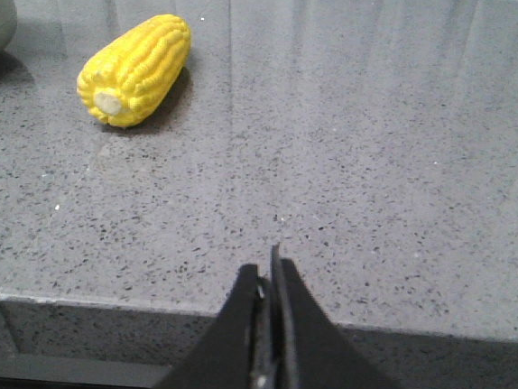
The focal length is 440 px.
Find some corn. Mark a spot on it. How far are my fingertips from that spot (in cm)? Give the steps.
Where the fingertips would meet: pixel (271, 296), depth ≈ 11.7 cm
Corn: pixel (135, 58), depth ≈ 28.8 cm
Forward = object depth − fingertip depth = 28.8 − 11.7 = 17.1 cm
Right of the fingertips ≈ -8.3 cm
Down from the fingertips ≈ -10.7 cm
Total distance = √(forward² + right² + down²) = √(17.1² + (-8.3)² + (-10.7)²) = 21.8 cm
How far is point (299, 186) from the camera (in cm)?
25.1
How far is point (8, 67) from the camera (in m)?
0.385
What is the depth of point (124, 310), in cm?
17.8
